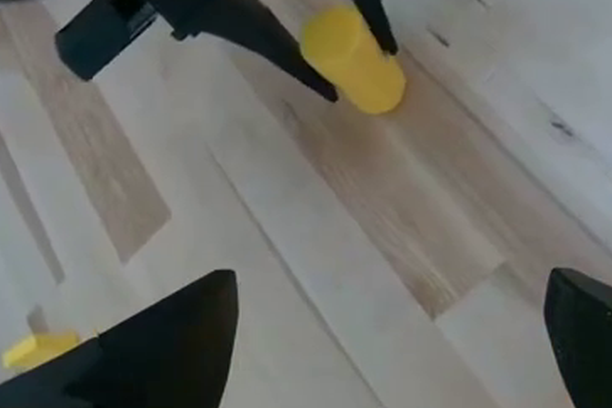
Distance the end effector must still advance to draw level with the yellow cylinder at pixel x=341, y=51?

145 mm

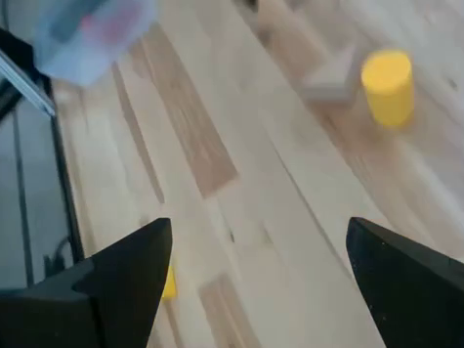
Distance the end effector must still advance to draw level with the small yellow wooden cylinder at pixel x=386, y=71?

116 mm

